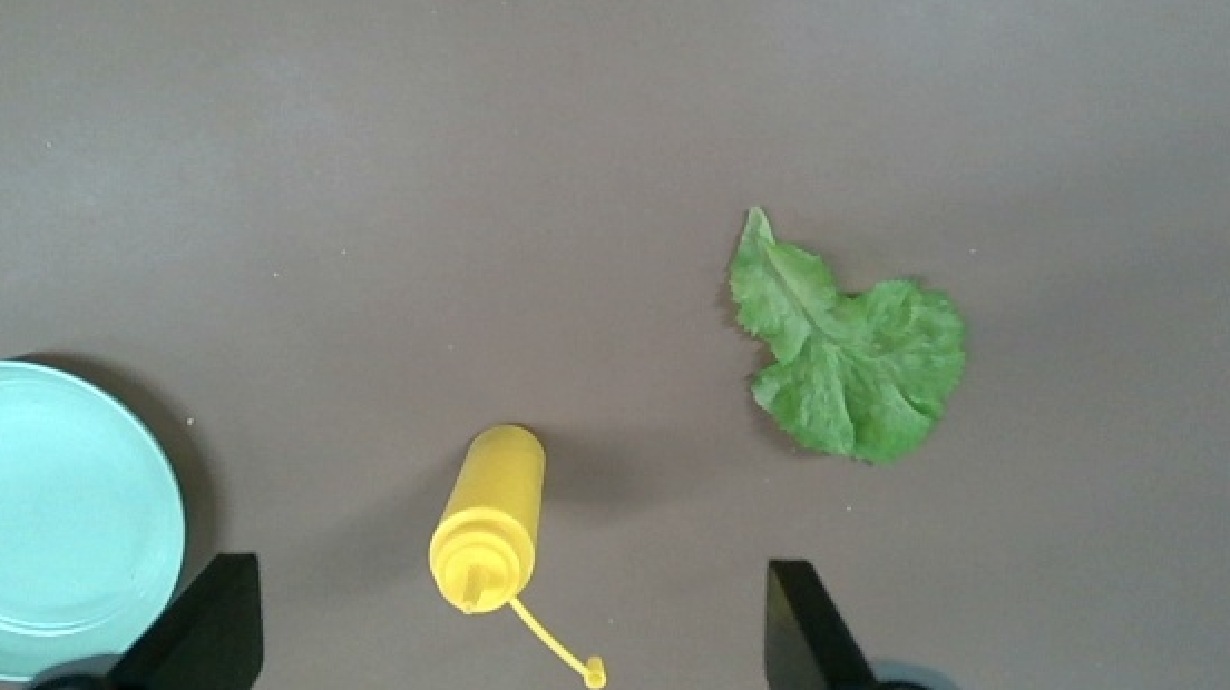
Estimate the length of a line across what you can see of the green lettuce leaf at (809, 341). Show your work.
Physical size ≈ 14.1 cm
Opposite edges: (736, 308), (945, 403)
Apparent size = √((945 − 736)² + (403 − 308)²) = 230 px
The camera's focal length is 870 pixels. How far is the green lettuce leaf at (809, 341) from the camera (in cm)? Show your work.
Depth = focal length × physical size ÷ apparent size = 870 × 14.1 ÷ 230 = 53.3 cm
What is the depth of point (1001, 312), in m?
0.514
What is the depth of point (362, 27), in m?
0.492
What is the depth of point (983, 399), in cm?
52.1
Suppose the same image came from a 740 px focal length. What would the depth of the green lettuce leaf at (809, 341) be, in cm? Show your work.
Depth = focal length × physical size ÷ apparent size = 740 × 14.1 ÷ 230 = 45.4 cm
